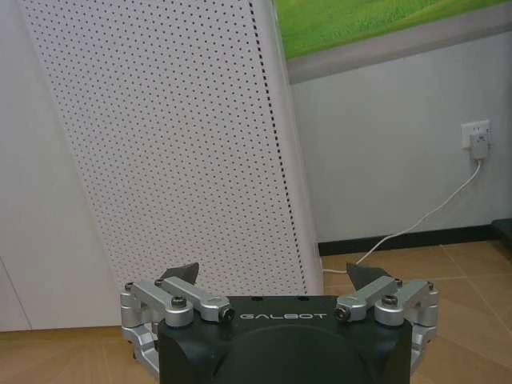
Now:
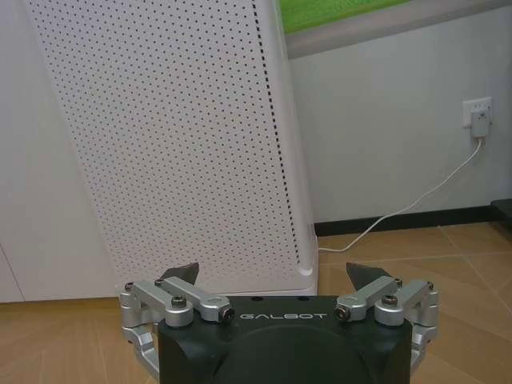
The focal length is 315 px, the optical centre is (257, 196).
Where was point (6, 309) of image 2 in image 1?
[12, 335]
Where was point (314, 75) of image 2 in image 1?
[315, 99]
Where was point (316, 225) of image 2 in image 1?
[319, 245]
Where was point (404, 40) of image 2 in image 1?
[403, 65]
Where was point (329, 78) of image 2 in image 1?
[330, 102]
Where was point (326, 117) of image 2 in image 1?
[327, 139]
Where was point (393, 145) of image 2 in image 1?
[394, 166]
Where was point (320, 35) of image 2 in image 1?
[320, 61]
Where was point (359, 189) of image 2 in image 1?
[361, 209]
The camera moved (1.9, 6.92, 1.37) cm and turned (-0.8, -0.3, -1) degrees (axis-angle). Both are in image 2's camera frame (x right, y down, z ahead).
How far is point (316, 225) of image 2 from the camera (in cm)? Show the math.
In image 1: (319, 245)
Lens distortion: small
Corrected for the turn = (319, 245) rotated by (0.8, 0.3, 1) degrees = (320, 242)
Parallax in y = 242 - 225 = 17 px
Pixels from centre = 242 - 196 = 46 px
Depth = (focal length · move down - pixels from centre · move ahead) / parallax = (315 · 6.92 - 46 · 1.37) / 17 = (2179.8 - 63.02) / 17 = 2116.78 / 17 = 124.5 cm
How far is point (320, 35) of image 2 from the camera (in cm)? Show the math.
In image 1: (320, 61)
Lens distortion: small
Corrected for the turn = (320, 61) rotated by (0.8, 0.3, 1) degrees = (325, 57)
Parallax in y = 57 - 35 = 22 px
Pixels from centre = 57 - 196 = -139 px
Depth = (focal length · move down - pixels from centre · move ahead) / parallax = (315 · 6.92 - (-139) · 1.37) / 22 = (2179.8 - (-190.43)) / 22 = 2370.23 / 22 = 107.7 cm
